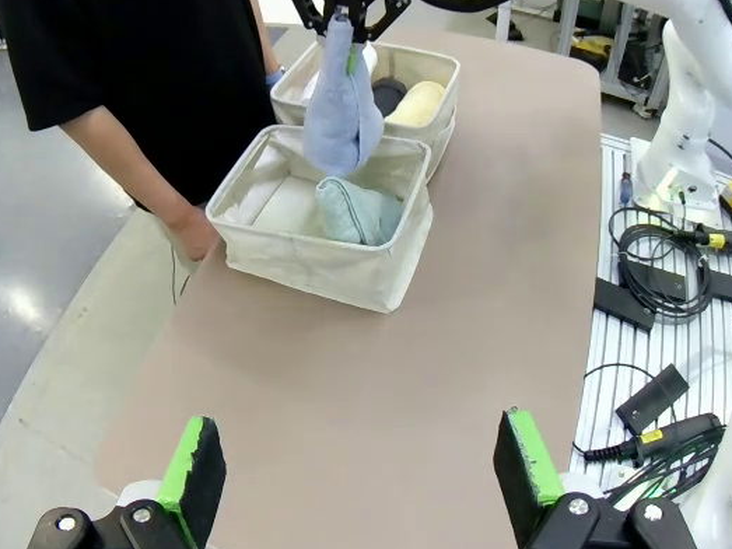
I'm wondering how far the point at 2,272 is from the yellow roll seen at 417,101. 83.5 in.
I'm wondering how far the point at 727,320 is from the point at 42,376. 84.1 in.
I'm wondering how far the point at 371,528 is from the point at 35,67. 29.4 in.
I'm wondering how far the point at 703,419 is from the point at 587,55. 89.0 in.
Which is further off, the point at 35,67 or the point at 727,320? The point at 727,320.
